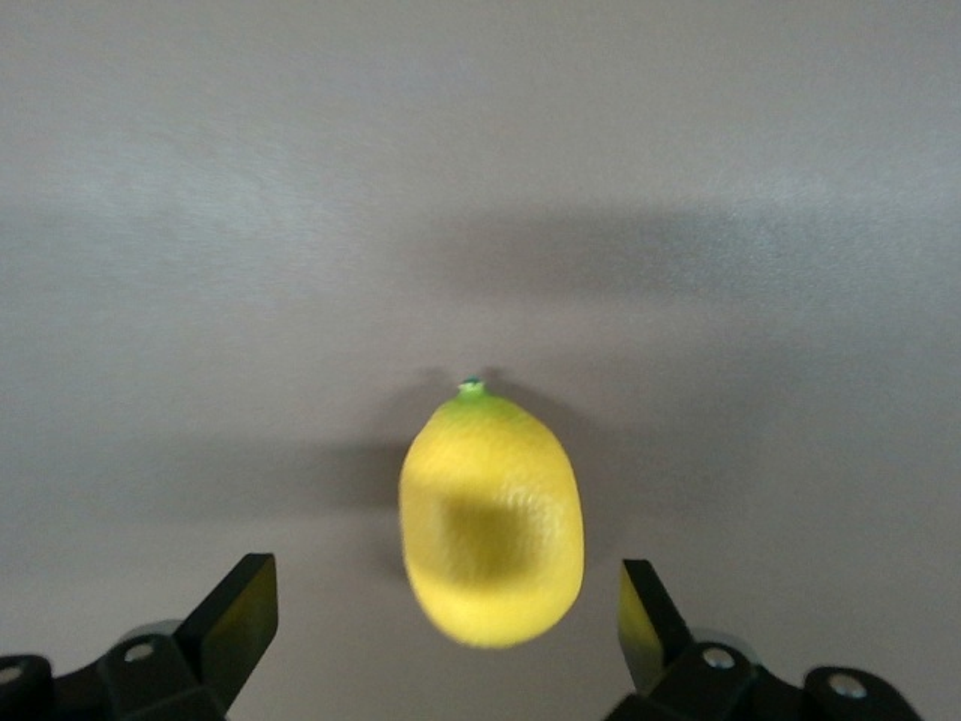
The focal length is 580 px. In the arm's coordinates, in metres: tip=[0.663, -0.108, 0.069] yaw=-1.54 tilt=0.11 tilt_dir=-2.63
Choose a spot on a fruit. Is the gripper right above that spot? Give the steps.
Fruit: pixel (493, 520)
Going straight down, the gripper lands at: (449, 553)
Error right in the image: about 0.014 m
Error up in the image: about 0.011 m
Image right, in the arm's axes = (cos(yaw), sin(yaw)) = (cos(-1.54), sin(-1.54)) = (0.031, -1.000)
Image up, in the arm's axes = (-sin(yaw), cos(yaw)) = (1.000, 0.031)
Move = error right * image right + error up * image up = 0.014 * (0.031, -1.000) + 0.011 * (1.000, 0.031) = (0.011, -0.014) m
Target = tip + move = (0.663, -0.108) + (0.011, -0.014) = (0.674, -0.122) m
Distance to move = sqrt(0.011^2 + (-0.014)^2) = 0.018 m
Lined up (within 0.02 m)? 0.018 < 0.02, so yes
